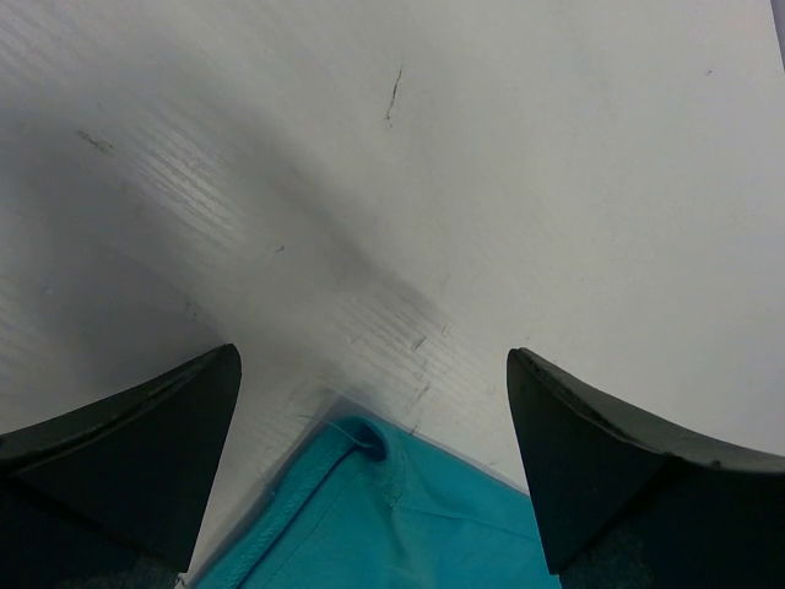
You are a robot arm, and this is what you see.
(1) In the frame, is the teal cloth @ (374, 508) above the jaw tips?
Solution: no
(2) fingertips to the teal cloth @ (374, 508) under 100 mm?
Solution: yes
